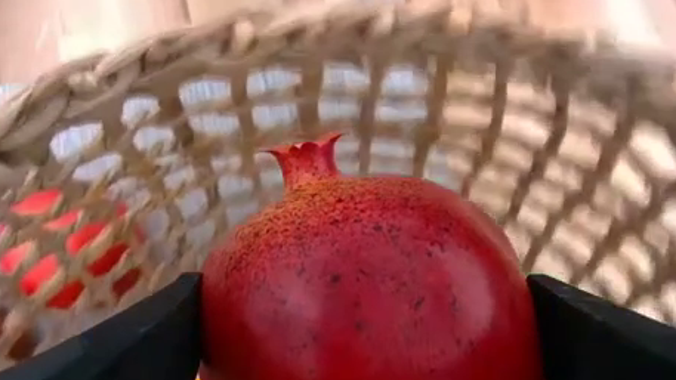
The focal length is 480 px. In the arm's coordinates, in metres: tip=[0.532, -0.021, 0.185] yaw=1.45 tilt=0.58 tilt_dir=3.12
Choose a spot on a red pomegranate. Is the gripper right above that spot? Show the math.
Red pomegranate: pixel (366, 309)
Going straight down, the gripper lands at: (373, 291)
Gap right in the picture ≈ -0.001 m
Gap up in the picture ≈ -0.005 m
Picture right, in the arm's axes = (cos(yaw), sin(yaw)) = (cos(1.45), sin(1.45)) = (0.121, 0.993)
Picture up, in the arm's axes = (-sin(yaw), cos(yaw)) = (-0.993, 0.121)
Move = gap right * picture right + gap up * picture up = -0.001 * (0.121, 0.993) + (-0.005) * (-0.993, 0.121) = (0.005, -0.002) m
Target = tip + move = (0.532, -0.021) + (0.005, -0.002) = (0.537, -0.023) m
Length of the move = sqrt(0.005^2 + (-0.002)^2) = 0.005 m
Lined up (within 0.02 m)? 0.005 < 0.02, so yes
